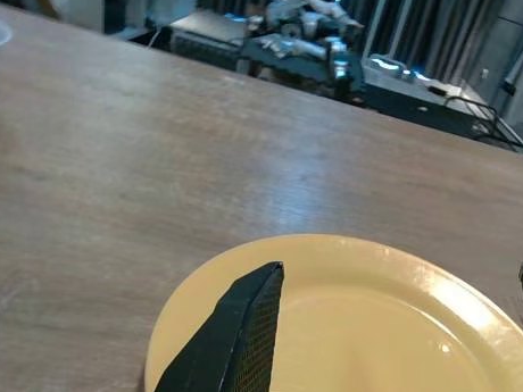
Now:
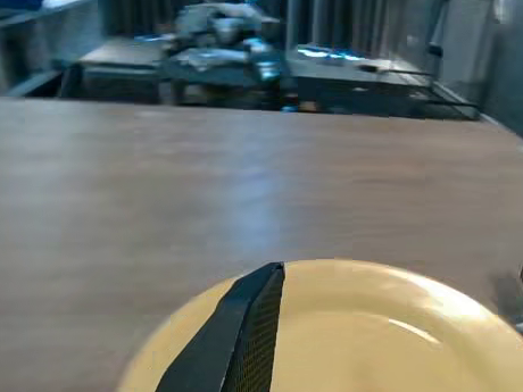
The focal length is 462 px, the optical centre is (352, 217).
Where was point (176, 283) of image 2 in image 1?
[225, 229]
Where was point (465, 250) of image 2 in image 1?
[501, 271]
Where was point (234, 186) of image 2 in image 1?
[294, 160]
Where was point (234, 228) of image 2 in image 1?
[287, 196]
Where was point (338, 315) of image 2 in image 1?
[368, 294]
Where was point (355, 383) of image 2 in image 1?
[372, 357]
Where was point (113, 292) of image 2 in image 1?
[167, 222]
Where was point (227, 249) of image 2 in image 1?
[277, 212]
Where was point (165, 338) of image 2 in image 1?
[209, 269]
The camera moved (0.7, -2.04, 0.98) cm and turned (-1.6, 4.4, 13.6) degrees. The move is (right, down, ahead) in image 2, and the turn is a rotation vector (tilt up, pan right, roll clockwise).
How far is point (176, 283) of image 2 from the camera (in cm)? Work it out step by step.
In image 1: (225, 229)
Lens distortion: small
Corrected for the turn = (225, 229) rotated by (1.6, -4.4, -13.6) degrees = (192, 251)
Parallax in y = 251 - 283 = -32 px
Pixels from centre = 251 - 217 = 34 px
Depth = (focal length * move down - pixels from centre * move ahead) / parallax = (462 * (-2.04) - 34 * 0.98) / (-32) = (-942.48 - 33.32) / (-32) = -975.8 / (-32) = 30.5 cm
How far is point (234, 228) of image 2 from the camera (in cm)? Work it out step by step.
In image 1: (287, 196)
Lens distortion: small
Corrected for the turn = (287, 196) rotated by (1.6, -4.4, -13.6) degrees = (246, 203)
Parallax in y = 203 - 228 = -25 px
Pixels from centre = 203 - 217 = -14 px
Depth = (focal length * move down - pixels from centre * move ahead) / parallax = (462 * (-2.04) - (-14) * 0.98) / (-25) = (-942.48 - (-13.72)) / (-25) = -928.76 / (-25) = 37.2 cm
